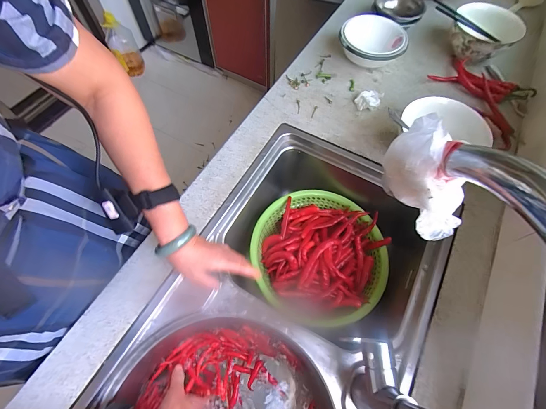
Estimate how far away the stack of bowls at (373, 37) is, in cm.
72.3
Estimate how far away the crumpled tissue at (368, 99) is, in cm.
66.6
